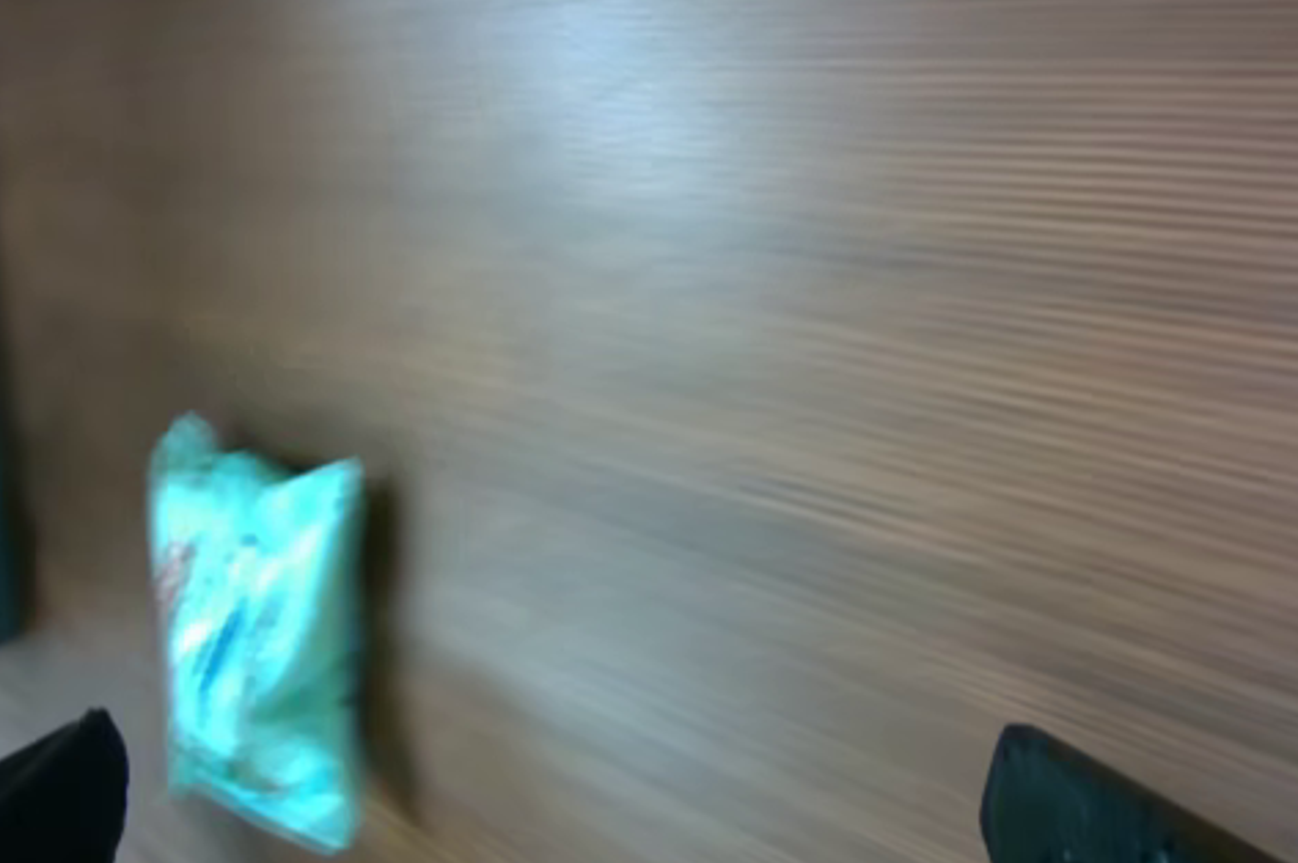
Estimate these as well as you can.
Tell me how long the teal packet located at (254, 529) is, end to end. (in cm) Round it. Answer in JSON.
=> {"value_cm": 11}
